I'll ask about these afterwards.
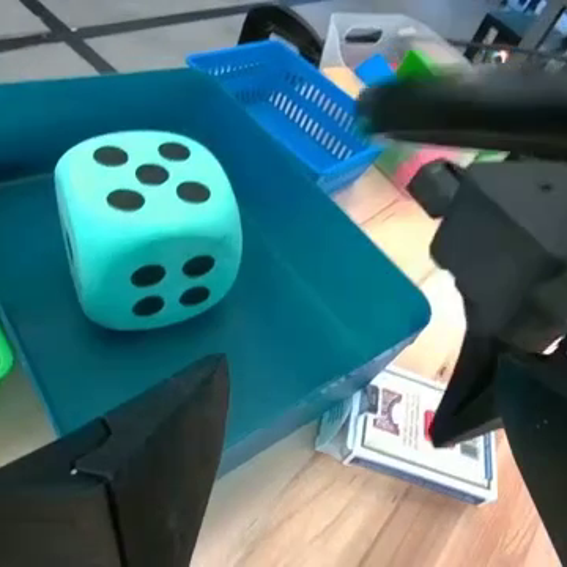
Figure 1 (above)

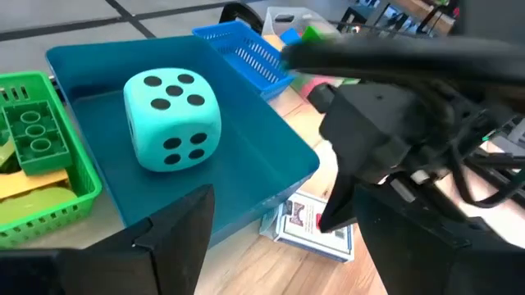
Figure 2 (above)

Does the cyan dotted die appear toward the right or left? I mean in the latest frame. left
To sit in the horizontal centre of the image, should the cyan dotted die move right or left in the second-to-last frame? right
